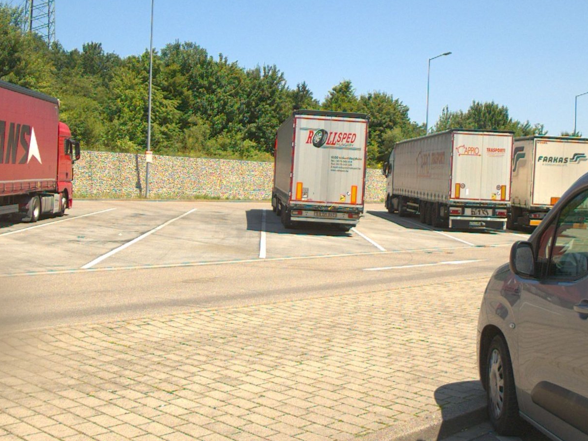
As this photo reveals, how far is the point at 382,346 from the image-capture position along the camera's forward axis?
7.43 metres

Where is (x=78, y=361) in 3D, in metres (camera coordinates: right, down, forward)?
(-1.71, 1.07, 6.28)

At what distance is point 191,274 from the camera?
47.7 ft

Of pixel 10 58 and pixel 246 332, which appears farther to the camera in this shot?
pixel 10 58

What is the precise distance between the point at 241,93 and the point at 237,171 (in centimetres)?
739

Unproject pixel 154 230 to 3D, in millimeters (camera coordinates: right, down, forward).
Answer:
(-4453, 304, 25212)

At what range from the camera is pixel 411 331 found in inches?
326

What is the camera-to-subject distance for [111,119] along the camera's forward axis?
51.5 m

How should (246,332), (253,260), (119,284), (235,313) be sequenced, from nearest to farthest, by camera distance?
(246,332)
(235,313)
(119,284)
(253,260)

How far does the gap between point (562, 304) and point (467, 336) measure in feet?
12.9

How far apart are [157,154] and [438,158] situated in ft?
72.5

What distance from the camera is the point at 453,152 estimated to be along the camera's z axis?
106 feet

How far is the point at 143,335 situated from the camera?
7670 millimetres

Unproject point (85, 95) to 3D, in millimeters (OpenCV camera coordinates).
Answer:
(-13756, -7858, 51693)

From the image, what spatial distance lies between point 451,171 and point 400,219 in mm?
7323

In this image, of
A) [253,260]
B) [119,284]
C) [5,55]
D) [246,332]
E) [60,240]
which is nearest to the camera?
[246,332]

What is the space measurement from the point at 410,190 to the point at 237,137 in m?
20.4

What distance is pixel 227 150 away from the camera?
186 feet

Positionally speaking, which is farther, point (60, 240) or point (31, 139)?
point (31, 139)

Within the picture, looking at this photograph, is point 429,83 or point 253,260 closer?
point 253,260

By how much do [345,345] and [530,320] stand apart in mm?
2822

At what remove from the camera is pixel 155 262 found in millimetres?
16992

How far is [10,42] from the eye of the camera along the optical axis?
44268 millimetres
